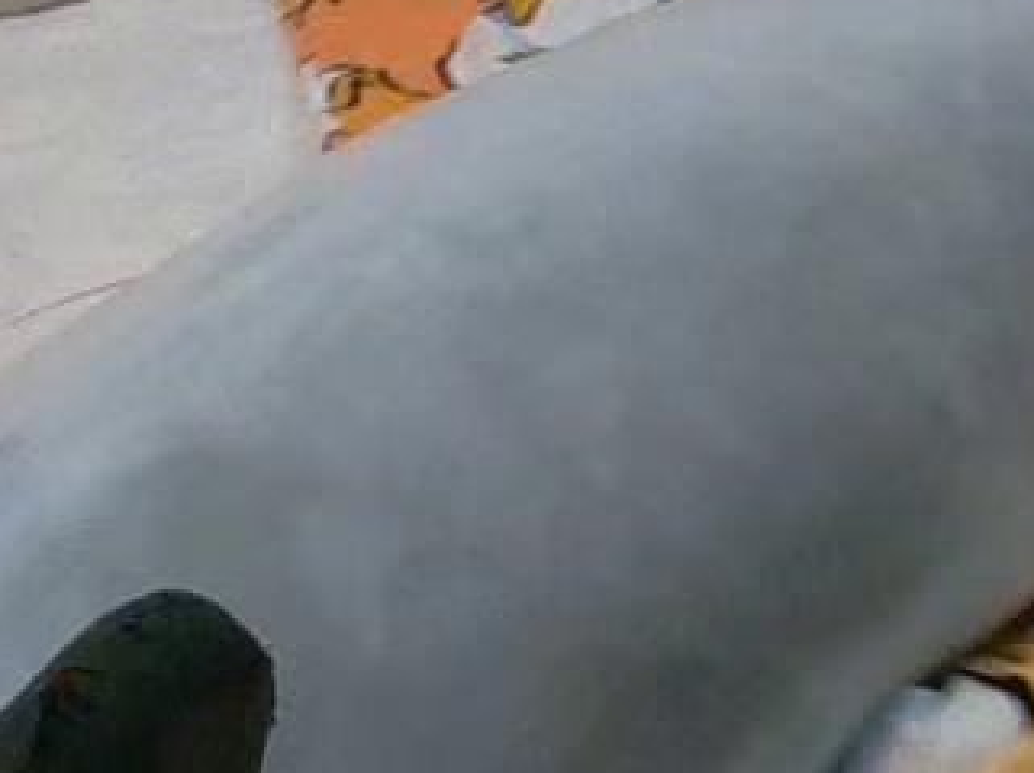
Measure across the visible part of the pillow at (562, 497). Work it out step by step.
Actual size: about 13.9 cm
Opposite edges: (278, 213), (827, 762)
Size in the image = sqrt((827 - 278)^2 + (762 - 213)^2) = 776 px
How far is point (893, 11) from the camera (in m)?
0.27
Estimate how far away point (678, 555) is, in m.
0.20
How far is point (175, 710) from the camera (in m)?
0.08
